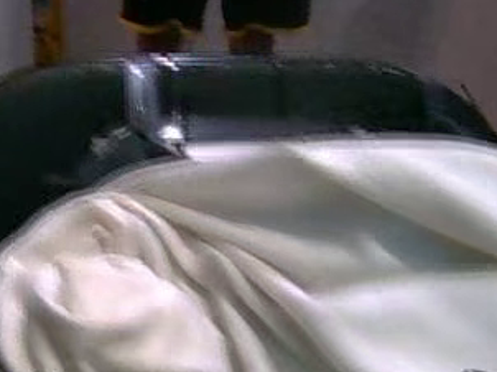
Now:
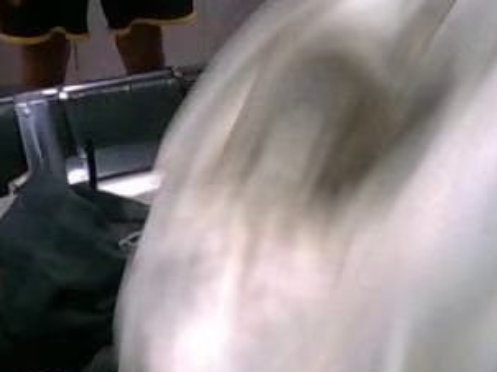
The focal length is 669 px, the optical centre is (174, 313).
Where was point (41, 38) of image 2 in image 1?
[158, 28]
